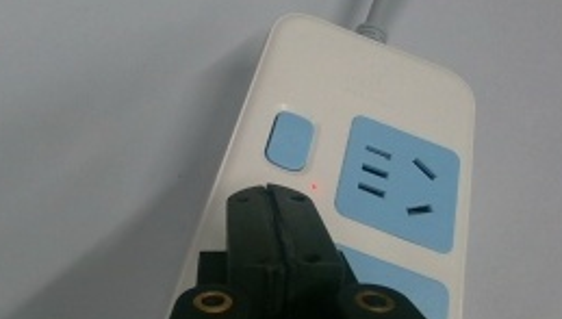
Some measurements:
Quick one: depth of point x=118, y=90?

approx. 158 mm

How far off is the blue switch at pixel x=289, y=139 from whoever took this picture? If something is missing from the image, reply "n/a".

approx. 132 mm

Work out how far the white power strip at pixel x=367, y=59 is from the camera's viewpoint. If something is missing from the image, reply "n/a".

approx. 156 mm

